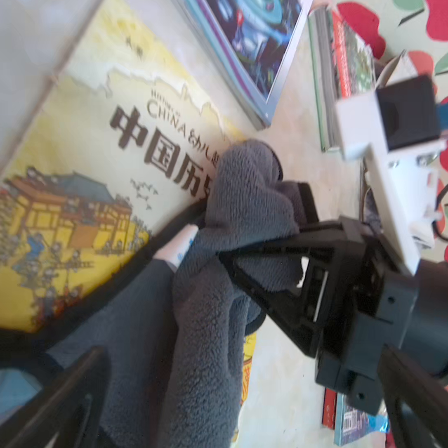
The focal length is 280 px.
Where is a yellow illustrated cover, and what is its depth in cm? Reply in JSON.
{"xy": [126, 139], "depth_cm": 15.4}
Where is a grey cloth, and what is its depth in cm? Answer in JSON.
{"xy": [181, 414], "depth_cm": 12.1}
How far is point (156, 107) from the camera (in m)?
0.171
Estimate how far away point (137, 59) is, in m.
0.163
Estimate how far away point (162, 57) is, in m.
0.177
